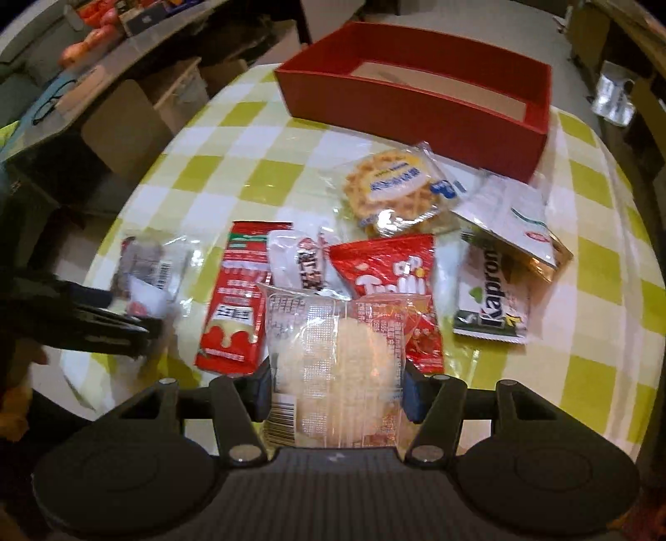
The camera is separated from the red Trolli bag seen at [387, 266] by 0.227 meters.
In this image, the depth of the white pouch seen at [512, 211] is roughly 0.181 meters.
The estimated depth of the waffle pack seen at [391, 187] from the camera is 0.239 meters.
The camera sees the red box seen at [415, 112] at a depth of 0.246 meters.
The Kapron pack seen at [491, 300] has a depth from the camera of 0.200 meters.
